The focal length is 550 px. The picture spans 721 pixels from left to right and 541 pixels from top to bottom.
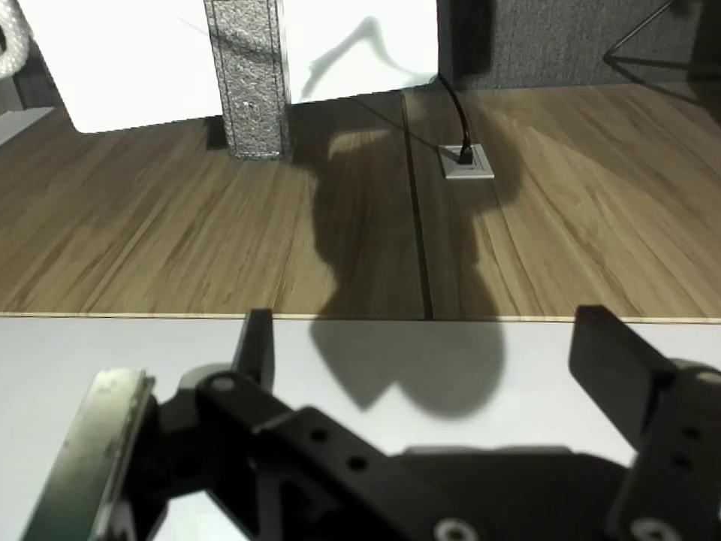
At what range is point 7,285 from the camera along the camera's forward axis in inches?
29.19

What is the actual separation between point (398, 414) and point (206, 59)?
369 mm

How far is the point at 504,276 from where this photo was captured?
0.728m

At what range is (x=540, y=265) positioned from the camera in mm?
745

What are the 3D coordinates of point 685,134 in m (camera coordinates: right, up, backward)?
(0.612, 0.257, -1.082)

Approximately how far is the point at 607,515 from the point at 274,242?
0.756m

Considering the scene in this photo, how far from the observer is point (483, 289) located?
709mm

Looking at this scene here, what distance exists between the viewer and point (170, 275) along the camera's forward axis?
75.0cm

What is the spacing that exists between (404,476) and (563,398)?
1.750 feet

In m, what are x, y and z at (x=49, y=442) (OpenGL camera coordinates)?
(-0.305, -0.168, -0.522)

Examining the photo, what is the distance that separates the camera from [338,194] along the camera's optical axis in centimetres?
93.6

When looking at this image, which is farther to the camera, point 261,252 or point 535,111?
point 535,111

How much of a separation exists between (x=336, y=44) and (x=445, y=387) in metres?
0.353

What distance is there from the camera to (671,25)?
1.298m

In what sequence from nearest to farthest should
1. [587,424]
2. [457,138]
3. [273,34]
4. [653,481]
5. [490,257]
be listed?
[653,481]
[273,34]
[587,424]
[490,257]
[457,138]

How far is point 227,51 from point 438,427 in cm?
38.5

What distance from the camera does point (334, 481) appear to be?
0.262 feet

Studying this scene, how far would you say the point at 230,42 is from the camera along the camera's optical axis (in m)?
0.376

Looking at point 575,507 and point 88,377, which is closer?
point 575,507

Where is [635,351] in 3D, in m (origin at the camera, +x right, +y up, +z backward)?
(0.065, -0.019, -0.135)

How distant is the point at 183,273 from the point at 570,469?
716 mm

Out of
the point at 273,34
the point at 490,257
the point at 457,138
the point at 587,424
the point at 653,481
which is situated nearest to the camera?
the point at 653,481

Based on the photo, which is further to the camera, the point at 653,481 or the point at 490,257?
the point at 490,257
